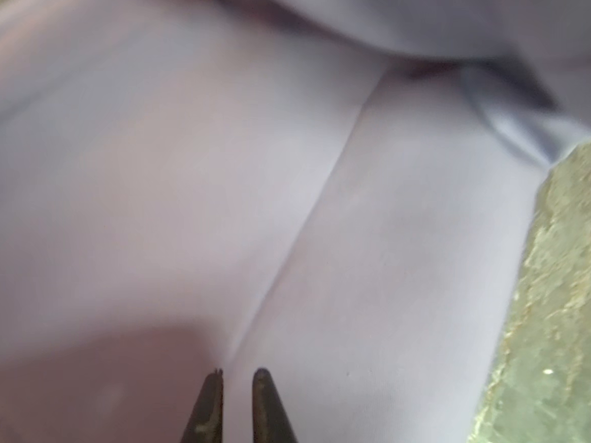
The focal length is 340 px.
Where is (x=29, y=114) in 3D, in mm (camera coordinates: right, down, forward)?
(-111, -41, 124)

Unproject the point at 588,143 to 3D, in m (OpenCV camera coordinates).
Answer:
(0.145, -0.038, 0.198)

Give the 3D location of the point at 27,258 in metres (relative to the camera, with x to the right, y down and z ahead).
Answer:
(-0.099, 0.013, 0.113)

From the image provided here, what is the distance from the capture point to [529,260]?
0.563ft

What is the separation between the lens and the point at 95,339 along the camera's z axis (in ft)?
0.38

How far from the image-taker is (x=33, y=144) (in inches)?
4.76

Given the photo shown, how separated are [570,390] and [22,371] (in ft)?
0.68

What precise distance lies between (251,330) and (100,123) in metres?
0.10

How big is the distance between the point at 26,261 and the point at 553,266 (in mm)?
219

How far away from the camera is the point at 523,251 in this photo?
17.2 centimetres

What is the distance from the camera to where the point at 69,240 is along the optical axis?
0.383ft

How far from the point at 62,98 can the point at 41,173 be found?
0.03 meters

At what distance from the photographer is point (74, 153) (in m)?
0.12

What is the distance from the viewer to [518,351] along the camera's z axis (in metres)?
0.16

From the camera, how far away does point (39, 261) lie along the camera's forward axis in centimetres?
11.4

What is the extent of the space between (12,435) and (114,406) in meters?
0.03

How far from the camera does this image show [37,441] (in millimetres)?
105
